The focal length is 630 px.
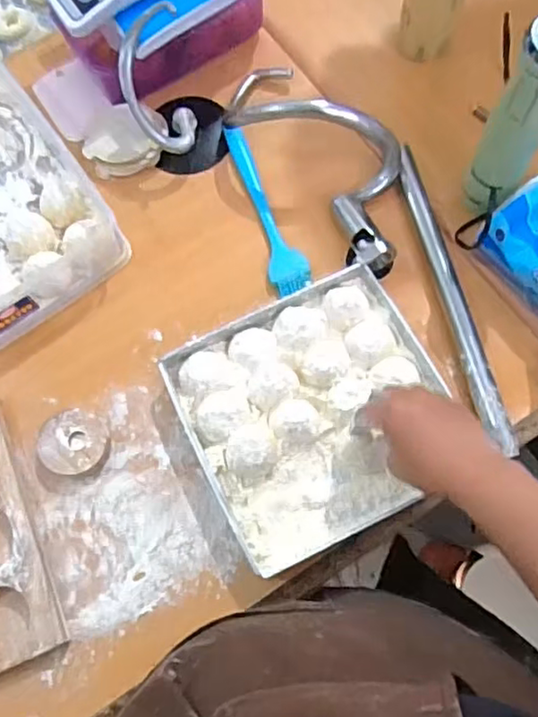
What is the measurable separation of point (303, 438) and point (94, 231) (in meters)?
0.304

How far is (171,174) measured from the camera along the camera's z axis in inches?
27.92

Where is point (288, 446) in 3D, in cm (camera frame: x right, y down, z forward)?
(1.8, 8.1, 57.2)

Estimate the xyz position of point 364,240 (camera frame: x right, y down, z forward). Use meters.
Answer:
(0.096, -0.118, 0.635)

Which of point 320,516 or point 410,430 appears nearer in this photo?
point 410,430

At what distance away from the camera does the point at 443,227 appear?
66.1cm

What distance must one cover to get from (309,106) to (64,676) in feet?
1.955

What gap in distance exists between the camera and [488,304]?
641 mm

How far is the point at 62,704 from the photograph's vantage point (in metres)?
0.522

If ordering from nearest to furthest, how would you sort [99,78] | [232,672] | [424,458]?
[232,672], [424,458], [99,78]

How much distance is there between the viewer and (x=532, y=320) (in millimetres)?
633

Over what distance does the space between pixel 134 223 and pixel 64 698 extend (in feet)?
1.544

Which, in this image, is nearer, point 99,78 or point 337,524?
point 337,524

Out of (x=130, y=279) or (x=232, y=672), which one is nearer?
(x=232, y=672)

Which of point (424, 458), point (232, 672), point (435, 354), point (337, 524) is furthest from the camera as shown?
point (435, 354)

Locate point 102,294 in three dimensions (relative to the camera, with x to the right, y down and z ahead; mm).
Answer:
(-177, -68, 664)

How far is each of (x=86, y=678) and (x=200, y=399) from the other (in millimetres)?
265

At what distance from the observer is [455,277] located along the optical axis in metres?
0.624

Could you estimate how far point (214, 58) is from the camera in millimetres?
738

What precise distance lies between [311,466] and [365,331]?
0.457 feet

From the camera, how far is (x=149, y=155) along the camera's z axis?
69.7 centimetres

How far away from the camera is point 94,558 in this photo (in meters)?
0.567

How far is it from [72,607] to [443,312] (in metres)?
0.447
